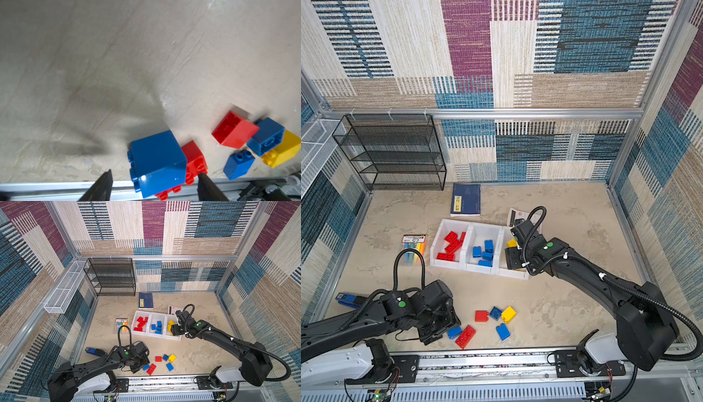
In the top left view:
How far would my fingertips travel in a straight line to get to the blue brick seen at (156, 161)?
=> It's 0.014 m.
